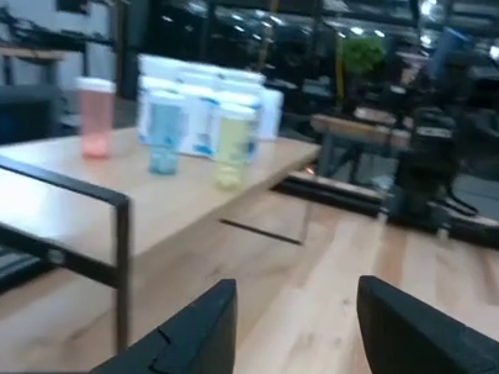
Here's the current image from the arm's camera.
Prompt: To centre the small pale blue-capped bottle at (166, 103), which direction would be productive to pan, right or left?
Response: left

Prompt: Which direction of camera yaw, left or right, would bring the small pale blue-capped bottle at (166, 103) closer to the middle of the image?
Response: left

